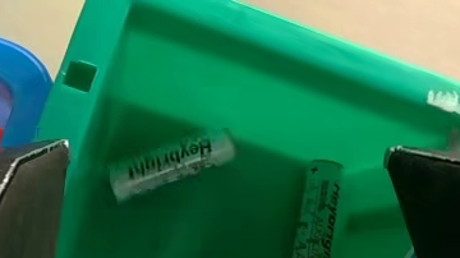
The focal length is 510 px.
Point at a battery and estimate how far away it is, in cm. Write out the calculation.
Location: (168, 164)
Opposite edges: (111, 186), (231, 140)
Span in the image = √((231 − 111)² + (186 − 140)²) = 129 px
True span ≈ 4.9 cm
Distance from the camera = focal length × true span ÷ span in the image = 510 × 4.9 ÷ 129 = 19.4 cm
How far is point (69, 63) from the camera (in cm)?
13.0
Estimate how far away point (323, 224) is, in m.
0.196
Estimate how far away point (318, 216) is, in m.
0.197
